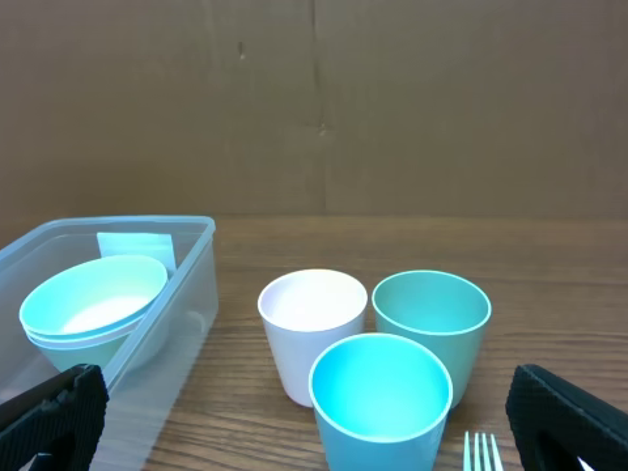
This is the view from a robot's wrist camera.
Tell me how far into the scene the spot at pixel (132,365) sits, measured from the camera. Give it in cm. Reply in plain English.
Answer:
The camera is separated from the spot at pixel (132,365) by 24.6 centimeters.
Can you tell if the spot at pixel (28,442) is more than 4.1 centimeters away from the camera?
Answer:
Yep
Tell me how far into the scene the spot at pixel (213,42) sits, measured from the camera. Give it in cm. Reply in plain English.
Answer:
The spot at pixel (213,42) is at a depth of 55.5 centimeters.
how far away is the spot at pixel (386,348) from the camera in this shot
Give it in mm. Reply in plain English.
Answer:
Seen from the camera, the spot at pixel (386,348) lies at a depth of 260 millimeters.
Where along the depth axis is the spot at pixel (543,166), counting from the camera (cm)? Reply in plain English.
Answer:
Looking through the camera, the spot at pixel (543,166) is about 56.0 centimeters away.
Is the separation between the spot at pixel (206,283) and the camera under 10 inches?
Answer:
Nope
